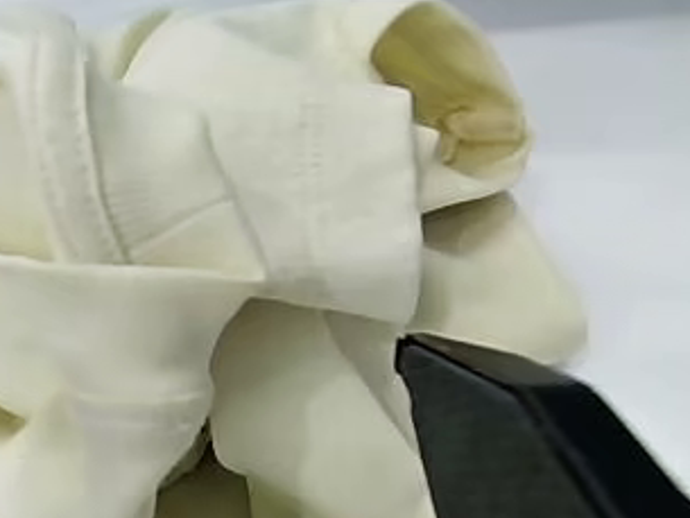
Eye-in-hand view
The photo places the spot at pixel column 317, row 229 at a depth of 15 cm.
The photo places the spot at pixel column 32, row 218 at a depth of 11 cm.
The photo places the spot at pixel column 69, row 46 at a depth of 12 cm.
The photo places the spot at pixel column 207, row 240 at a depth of 12 cm.
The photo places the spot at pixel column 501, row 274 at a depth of 22 cm.
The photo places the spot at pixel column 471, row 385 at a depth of 8 cm.
